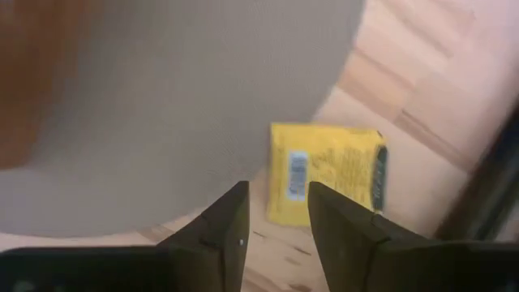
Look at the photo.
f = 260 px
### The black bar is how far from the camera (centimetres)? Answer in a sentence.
It's roughly 16.7 centimeters from the lens.

